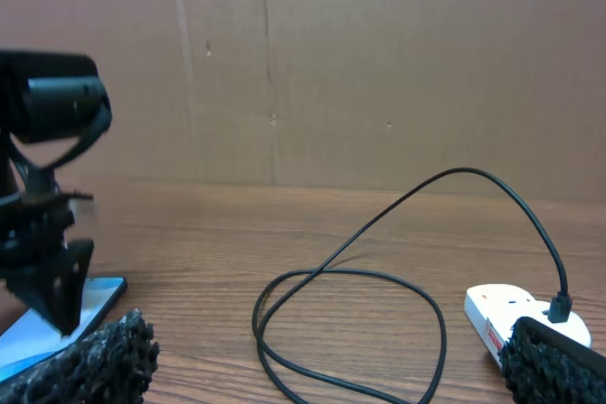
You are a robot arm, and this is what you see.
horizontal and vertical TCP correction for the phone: left by 27cm; down by 17cm
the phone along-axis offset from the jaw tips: 16cm
